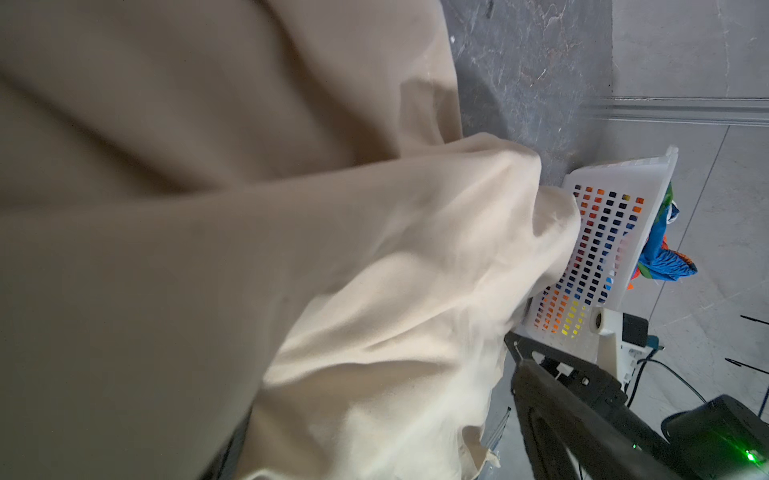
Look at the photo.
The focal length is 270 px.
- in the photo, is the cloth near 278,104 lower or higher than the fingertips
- higher
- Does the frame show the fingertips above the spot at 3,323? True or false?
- false
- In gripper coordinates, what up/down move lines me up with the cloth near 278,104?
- 83mm up
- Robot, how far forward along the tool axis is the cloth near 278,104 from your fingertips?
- roughly 26mm
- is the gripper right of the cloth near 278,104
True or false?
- true
